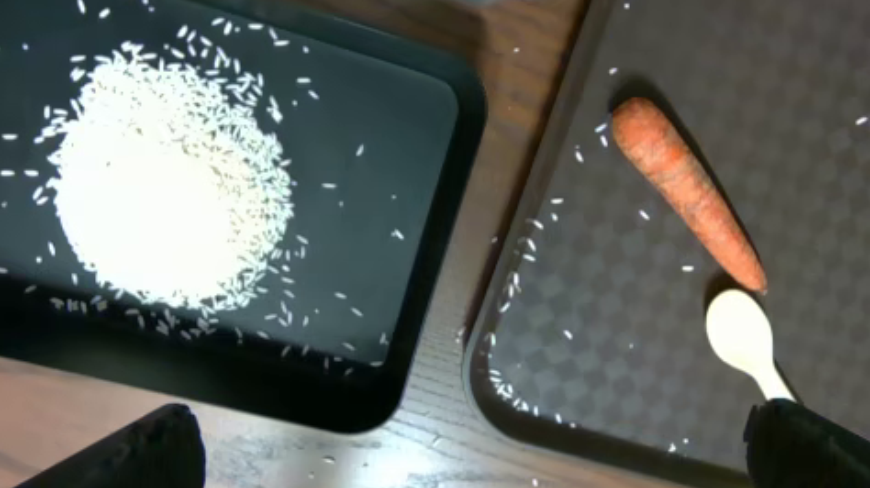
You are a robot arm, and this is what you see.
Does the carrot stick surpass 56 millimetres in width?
Nope

